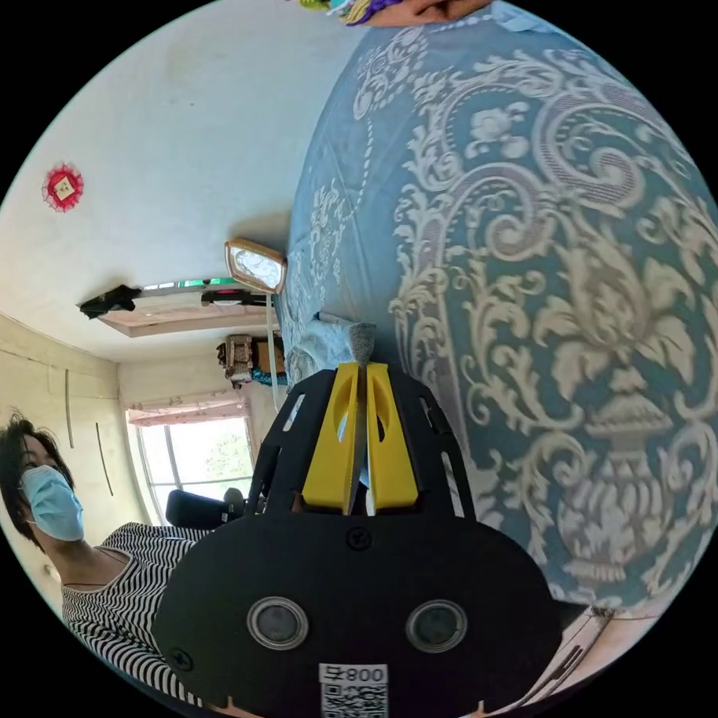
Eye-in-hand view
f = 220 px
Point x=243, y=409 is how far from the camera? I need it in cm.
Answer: Approximately 329.7 cm
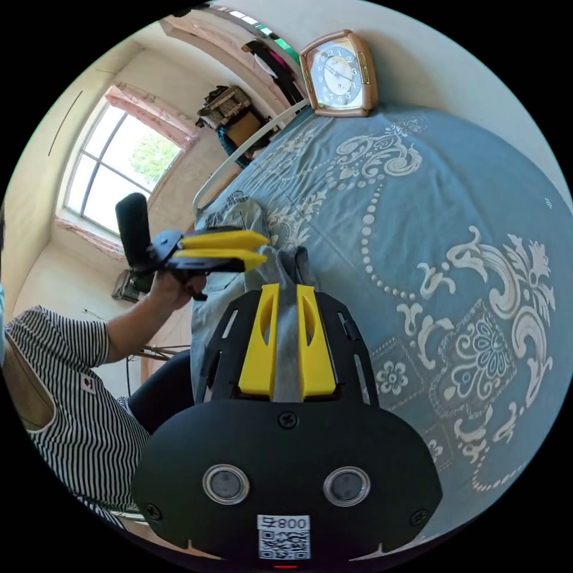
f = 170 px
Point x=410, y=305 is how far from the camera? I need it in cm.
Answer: Approximately 18.2 cm
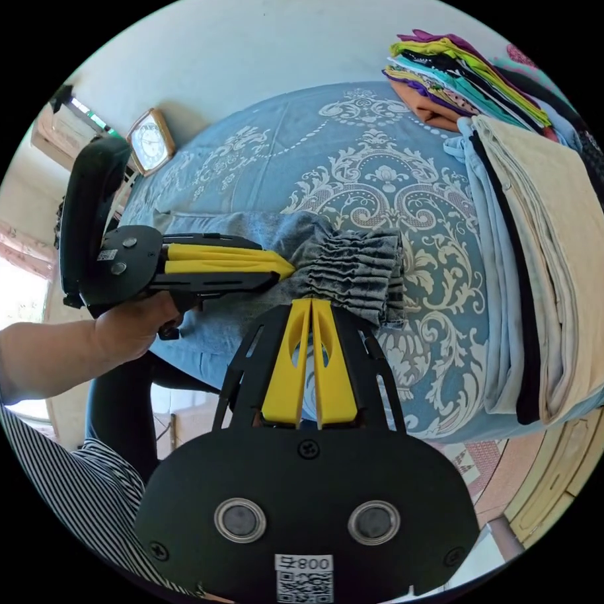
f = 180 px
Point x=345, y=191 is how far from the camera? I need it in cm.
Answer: Approximately 26.8 cm
